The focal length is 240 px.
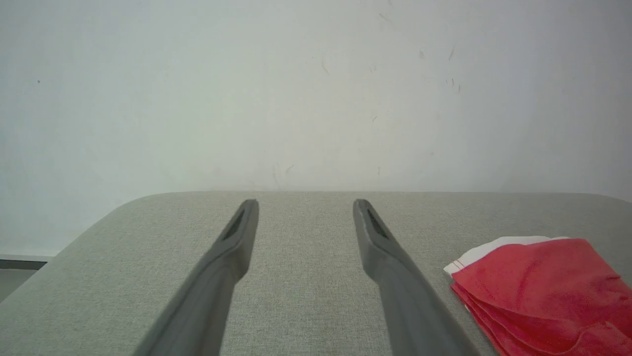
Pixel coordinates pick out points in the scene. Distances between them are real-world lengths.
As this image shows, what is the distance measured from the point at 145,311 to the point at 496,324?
0.319m

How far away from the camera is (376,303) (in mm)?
234

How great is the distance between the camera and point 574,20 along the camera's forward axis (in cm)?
45.7

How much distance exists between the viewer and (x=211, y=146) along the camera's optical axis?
23.25 inches

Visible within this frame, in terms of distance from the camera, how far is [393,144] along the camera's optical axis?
57.9 cm

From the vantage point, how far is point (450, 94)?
1.726 ft

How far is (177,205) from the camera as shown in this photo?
1.422 feet

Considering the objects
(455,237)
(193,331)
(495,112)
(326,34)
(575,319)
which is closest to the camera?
(193,331)

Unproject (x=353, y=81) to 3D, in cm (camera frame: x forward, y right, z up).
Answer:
(51.7, 8.3, 19.0)

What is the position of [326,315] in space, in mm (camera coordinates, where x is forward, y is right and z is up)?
(224, 11, -134)

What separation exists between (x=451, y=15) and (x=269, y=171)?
511 millimetres

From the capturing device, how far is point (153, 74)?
516mm

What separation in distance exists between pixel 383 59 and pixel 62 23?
66.8 cm

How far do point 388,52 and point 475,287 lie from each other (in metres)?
0.442

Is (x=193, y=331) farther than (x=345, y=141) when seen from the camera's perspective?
No

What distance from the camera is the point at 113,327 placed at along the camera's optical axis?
22.0cm

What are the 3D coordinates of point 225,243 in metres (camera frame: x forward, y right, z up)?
(0.079, -0.029, -0.023)

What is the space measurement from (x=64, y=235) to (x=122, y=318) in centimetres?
78.0

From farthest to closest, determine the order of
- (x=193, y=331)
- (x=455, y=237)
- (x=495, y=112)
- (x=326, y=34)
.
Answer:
(x=495, y=112) → (x=326, y=34) → (x=455, y=237) → (x=193, y=331)

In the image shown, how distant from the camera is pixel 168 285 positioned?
0.262 m

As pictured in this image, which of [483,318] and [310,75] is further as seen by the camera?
[310,75]

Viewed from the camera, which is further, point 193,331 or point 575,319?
point 575,319

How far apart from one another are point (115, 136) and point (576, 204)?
0.973m
